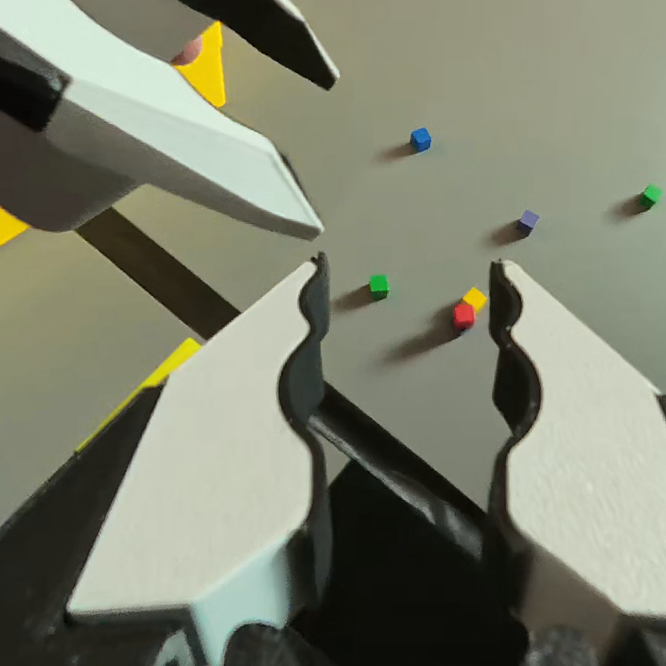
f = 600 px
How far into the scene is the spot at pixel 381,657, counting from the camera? The camera is 11.3 in from the spot at pixel 381,657.
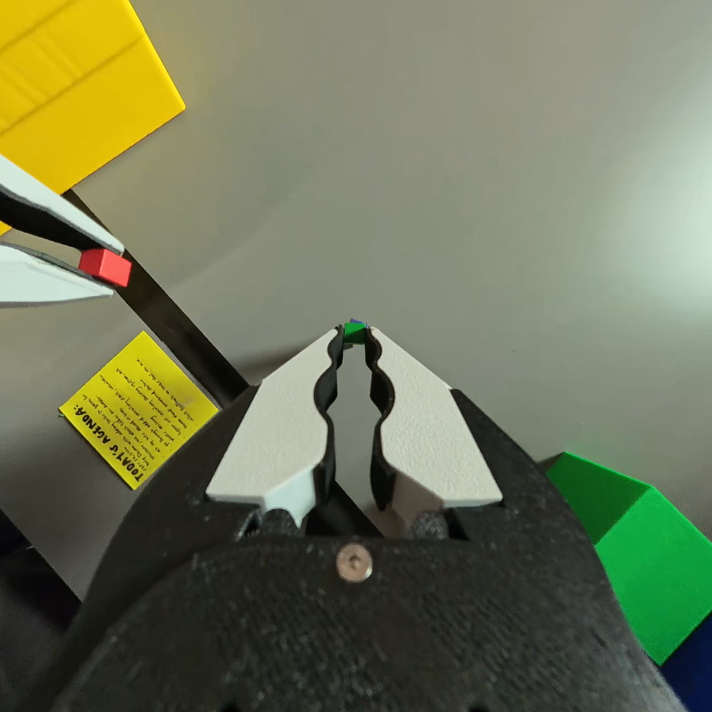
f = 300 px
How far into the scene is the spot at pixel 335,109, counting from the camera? The camera is 8.4 in from the spot at pixel 335,109.
